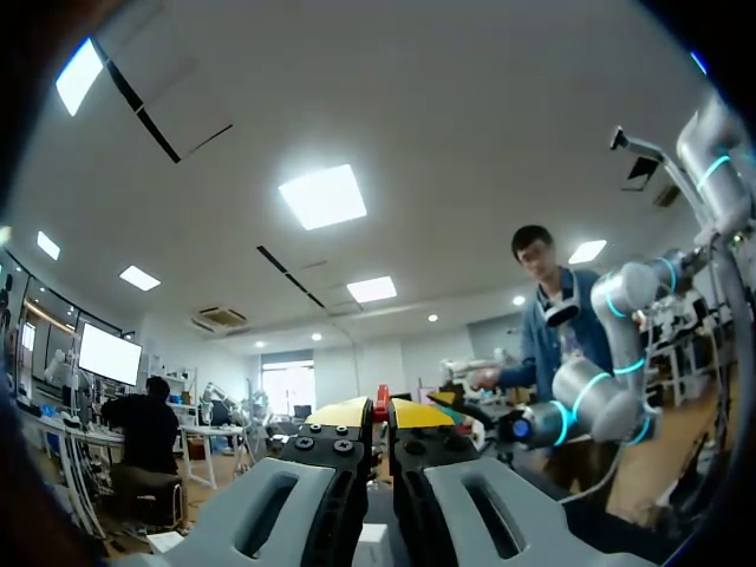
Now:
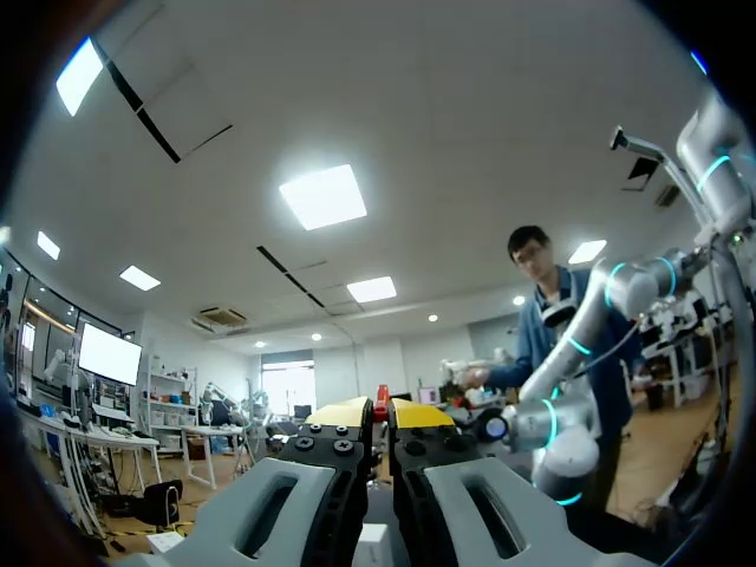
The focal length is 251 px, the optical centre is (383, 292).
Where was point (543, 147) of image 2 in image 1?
[543, 147]
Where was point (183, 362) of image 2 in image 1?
[183, 362]
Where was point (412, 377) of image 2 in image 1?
[412, 377]
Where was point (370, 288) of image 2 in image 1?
[370, 288]
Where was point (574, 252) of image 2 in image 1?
[574, 252]
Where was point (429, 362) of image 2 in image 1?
[429, 362]
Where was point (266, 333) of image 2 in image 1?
[266, 333]
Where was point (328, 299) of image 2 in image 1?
[328, 299]
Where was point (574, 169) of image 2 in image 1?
[574, 169]
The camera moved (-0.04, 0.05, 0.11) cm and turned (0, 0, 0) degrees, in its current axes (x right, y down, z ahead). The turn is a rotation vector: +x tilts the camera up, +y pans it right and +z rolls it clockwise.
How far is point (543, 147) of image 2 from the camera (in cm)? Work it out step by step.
In image 1: (543, 147)
Lens distortion: too large to triangulate
Depth ~ 153.7 cm
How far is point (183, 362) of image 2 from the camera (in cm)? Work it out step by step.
In image 1: (183, 362)
Lens distortion: too large to triangulate
Depth ~ 357.5 cm
